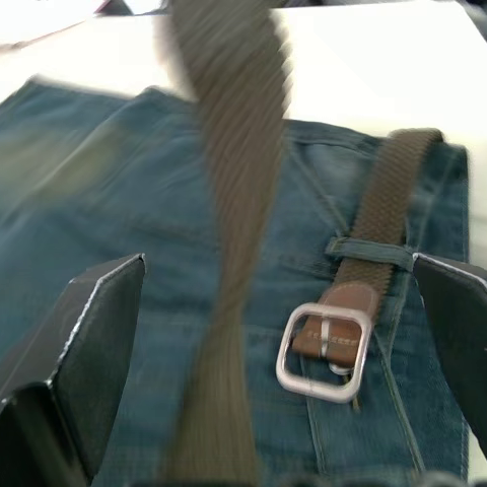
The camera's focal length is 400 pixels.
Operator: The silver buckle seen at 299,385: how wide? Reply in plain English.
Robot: Just about 1.6 inches.
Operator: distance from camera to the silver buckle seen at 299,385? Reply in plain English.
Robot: Looks like 7.3 inches.
